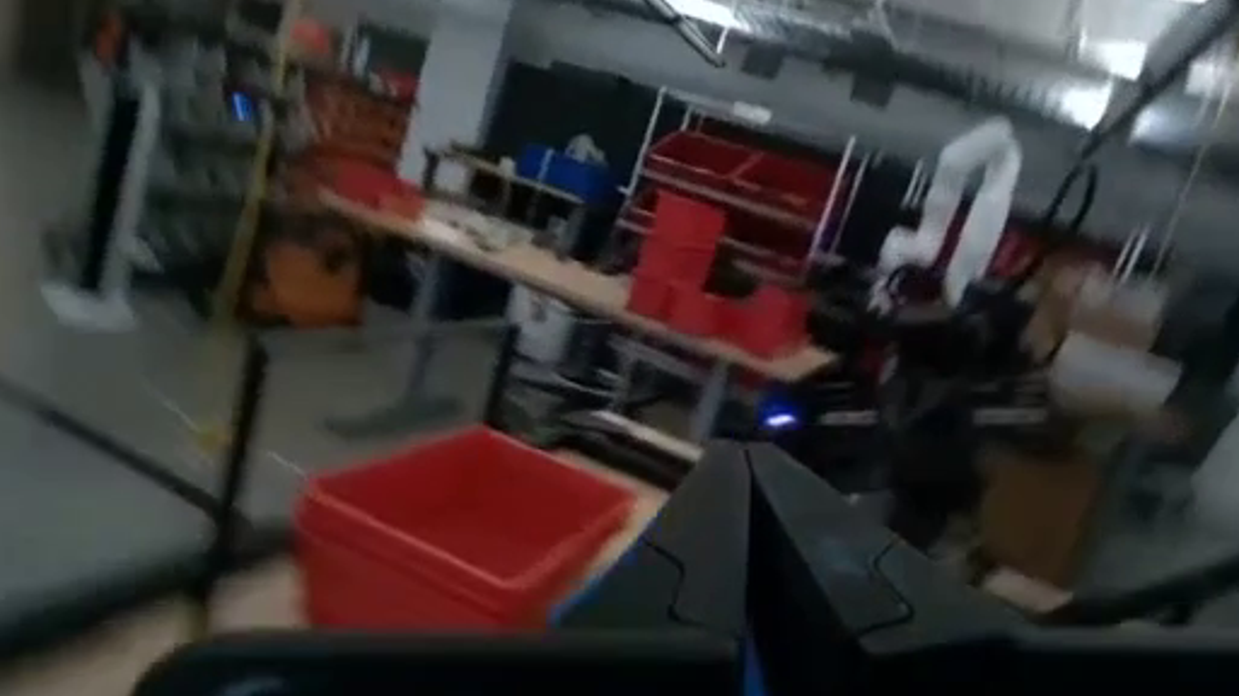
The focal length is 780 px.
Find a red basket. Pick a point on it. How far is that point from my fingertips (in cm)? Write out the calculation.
Where the fingertips would meet: at (753, 488), depth ≈ 11.0 cm
Red basket: at (452, 532), depth ≈ 45.0 cm
Forward = object depth − fingertip depth = 45.0 − 11.0 = 34.0 cm
Right of the fingertips ≈ -14.2 cm
Down from the fingertips ≈ 8.6 cm
Straight-line distance = √(forward² + right² + down²) = √(34.0² + (-14.2)² + 8.6²) = 37.8 cm
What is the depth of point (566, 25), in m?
4.911
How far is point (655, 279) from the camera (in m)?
2.510
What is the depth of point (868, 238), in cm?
465.8
